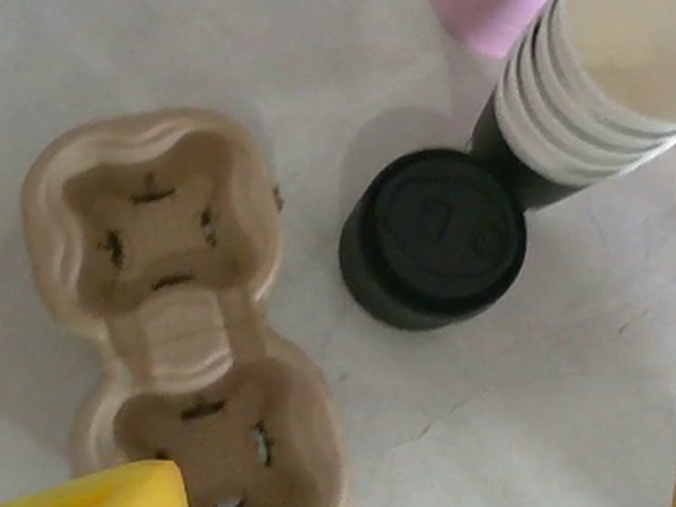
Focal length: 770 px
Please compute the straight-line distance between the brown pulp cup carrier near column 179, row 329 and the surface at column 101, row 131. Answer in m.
I'd say 0.100 m.
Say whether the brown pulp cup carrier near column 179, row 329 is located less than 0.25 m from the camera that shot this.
No.
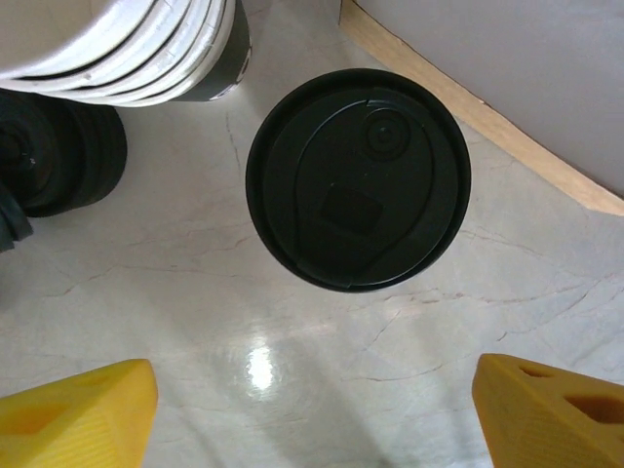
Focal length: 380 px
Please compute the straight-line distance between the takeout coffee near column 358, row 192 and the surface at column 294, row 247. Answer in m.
I'd say 0.031 m.
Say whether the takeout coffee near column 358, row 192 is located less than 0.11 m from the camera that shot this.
No.
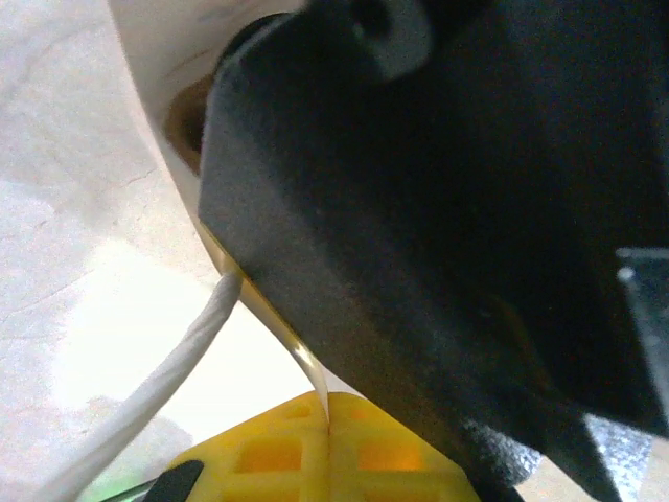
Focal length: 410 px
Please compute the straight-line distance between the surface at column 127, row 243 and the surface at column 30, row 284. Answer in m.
I'd say 0.074 m.
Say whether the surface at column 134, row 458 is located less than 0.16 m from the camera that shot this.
No.
